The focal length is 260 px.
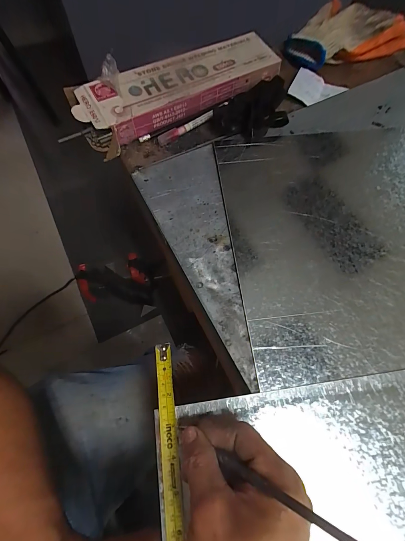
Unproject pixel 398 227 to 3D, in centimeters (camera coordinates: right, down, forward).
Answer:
(24.9, -5.5, 33.5)

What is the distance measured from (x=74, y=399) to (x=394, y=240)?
47.2 centimetres

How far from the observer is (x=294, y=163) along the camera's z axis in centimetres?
37.3

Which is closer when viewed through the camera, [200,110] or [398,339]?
[398,339]

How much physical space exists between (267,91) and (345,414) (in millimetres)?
456

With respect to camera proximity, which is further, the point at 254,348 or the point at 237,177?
the point at 237,177

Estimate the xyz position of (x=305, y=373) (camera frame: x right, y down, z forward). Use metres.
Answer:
(0.102, 0.102, 0.261)

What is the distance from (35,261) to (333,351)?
7.496ft

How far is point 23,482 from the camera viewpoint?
0.764ft

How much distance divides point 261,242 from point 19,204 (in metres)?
1.97

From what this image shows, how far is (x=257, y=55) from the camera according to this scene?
1.431 ft

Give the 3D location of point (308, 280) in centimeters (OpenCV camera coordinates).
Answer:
(12.2, 1.2, 30.4)

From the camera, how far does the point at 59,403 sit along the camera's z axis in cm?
36.2

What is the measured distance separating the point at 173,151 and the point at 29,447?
39.9 cm

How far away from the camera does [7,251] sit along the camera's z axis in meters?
1.99

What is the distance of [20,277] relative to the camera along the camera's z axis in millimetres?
2050

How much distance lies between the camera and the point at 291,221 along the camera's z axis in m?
0.34

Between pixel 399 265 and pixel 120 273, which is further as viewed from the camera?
pixel 120 273

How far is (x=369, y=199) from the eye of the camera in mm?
353

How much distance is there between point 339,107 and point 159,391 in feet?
1.66

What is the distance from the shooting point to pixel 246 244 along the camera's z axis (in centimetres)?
32.2

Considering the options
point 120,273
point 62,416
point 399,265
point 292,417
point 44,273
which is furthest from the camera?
point 44,273

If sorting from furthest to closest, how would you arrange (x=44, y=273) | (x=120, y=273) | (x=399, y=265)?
(x=44, y=273), (x=120, y=273), (x=399, y=265)
